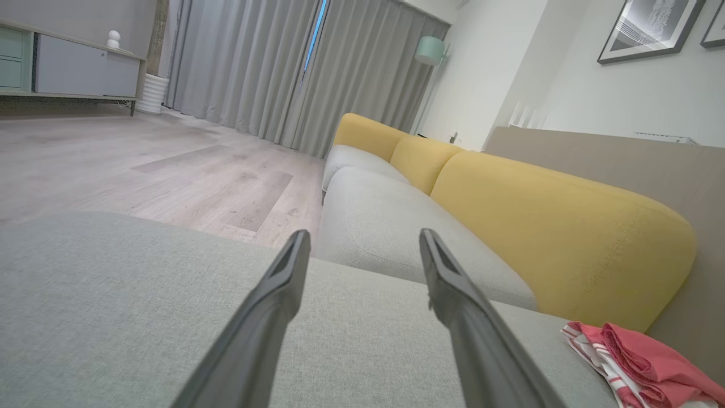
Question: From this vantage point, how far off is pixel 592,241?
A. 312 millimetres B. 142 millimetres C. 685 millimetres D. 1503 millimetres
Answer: C. 685 millimetres

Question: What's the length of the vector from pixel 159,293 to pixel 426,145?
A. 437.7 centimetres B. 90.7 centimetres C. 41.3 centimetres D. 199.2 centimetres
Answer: D. 199.2 centimetres

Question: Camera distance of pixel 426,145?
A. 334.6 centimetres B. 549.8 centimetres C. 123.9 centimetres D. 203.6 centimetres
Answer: D. 203.6 centimetres

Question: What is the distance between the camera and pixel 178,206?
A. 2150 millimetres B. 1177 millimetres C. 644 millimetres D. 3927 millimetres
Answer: B. 1177 millimetres

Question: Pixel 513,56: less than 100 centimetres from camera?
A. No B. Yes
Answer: A. No

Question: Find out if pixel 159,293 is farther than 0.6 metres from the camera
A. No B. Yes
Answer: A. No

